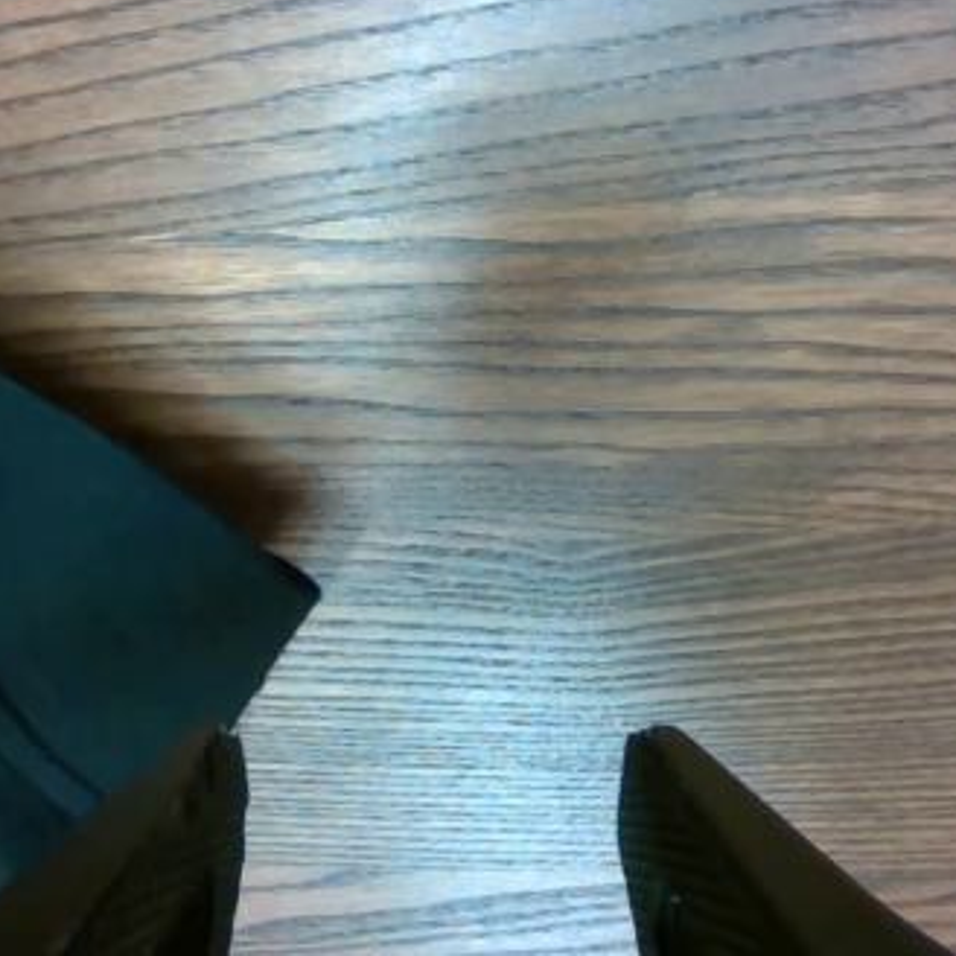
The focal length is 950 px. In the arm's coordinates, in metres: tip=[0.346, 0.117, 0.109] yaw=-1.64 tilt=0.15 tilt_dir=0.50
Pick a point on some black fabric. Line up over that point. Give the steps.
Black fabric: at (39, 619)
Spot straight below the gripper: (477, 430)
Error right in the image ≈ -0.096 m
Error up in the image ≈ -0.041 m
Image right, in the arm's axes = (cos(yaw), sin(yaw)) = (cos(-1.64), sin(-1.64)) = (-0.069, -0.998)
Image up, in the arm's axes = (-sin(yaw), cos(yaw)) = (0.998, -0.069)
Move = error right × image right + error up × image up = -0.096 × (-0.069, -0.998) + (-0.041) × (0.998, -0.069) = (-0.034, 0.099) m
New position = tip + move = (0.346, 0.117) + (-0.034, 0.099) = (0.312, 0.216) m
Distance to move = √((-0.034)² + 0.099²) = 0.105 m
Lined up before the move (within 0.02 m)? 0.105 ≥ 0.02, so no
